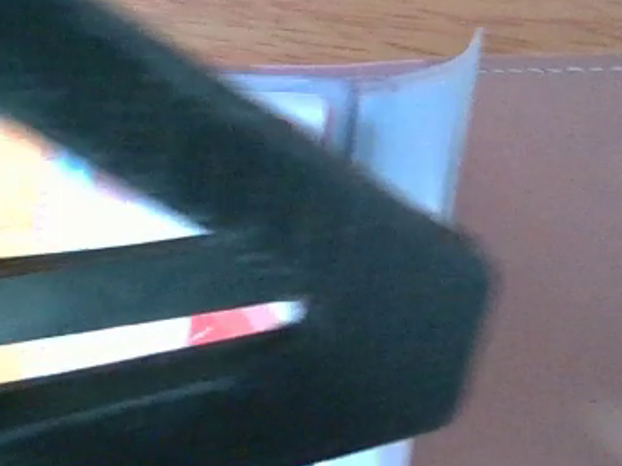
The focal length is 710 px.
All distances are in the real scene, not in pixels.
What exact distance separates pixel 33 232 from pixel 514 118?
12.5cm

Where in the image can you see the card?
[239, 324]

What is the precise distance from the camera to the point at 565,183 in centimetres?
13.0

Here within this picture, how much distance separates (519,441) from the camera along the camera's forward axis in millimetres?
135

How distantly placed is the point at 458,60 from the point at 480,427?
0.07 meters

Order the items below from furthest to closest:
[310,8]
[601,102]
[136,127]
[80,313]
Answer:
[310,8]
[601,102]
[80,313]
[136,127]

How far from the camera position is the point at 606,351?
0.425ft

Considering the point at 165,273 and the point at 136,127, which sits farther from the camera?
the point at 165,273

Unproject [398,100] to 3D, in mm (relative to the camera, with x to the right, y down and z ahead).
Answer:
(16, -25, 136)

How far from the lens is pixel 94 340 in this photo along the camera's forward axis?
0.566 ft

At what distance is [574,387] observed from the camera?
0.432 ft

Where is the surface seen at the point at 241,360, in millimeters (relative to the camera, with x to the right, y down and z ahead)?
(-5, 9, 51)

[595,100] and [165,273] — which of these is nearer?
[165,273]

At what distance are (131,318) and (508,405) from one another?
0.243ft

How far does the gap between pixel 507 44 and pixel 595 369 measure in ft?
0.20

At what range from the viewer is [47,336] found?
0.332 feet

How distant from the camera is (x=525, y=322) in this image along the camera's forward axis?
0.13 meters

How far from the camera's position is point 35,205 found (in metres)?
0.18
